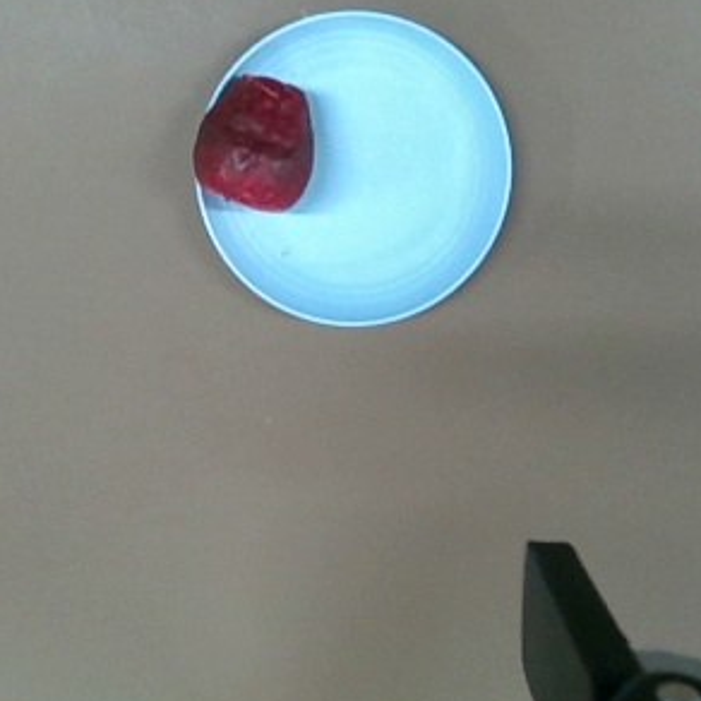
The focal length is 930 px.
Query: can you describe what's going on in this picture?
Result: a round light blue plate sits on a plain brownish-grey surface, with a lumpy dark red object resting near its left edge. part of a dark gripper pokes in at the bottom right corner. the rest of the surface is mostly empty.
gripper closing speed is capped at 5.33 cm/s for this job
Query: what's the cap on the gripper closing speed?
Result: 5.33 cm/s
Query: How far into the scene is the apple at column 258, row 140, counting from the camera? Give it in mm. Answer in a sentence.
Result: I'd estimate 542 millimetres.
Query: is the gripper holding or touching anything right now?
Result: no, nothing that can be seen
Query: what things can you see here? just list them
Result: a light blue plate, a lumpy red object, part of a dark gripper
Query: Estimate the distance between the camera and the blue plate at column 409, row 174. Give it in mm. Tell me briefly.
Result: Somewhere near 598 millimetres.
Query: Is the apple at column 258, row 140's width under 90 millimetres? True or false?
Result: True
